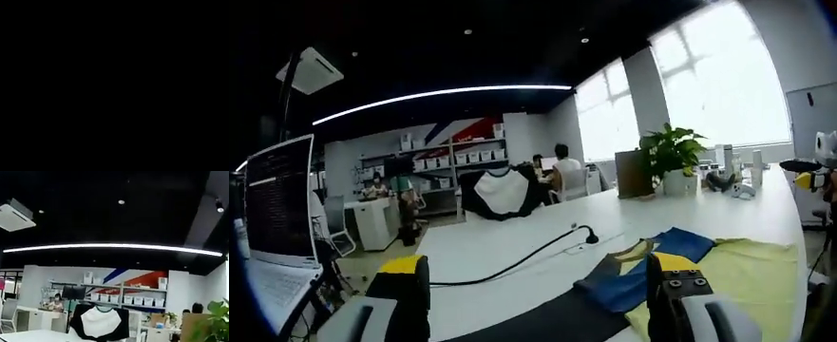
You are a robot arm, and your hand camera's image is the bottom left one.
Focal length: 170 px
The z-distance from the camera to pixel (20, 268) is 6.230 m.
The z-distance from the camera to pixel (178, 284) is 5.117 m.
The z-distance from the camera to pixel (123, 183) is 2.487 m.
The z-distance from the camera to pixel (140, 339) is 2.151 m.
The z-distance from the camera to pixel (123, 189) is 2.631 m.
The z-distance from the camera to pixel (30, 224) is 3.230 m.
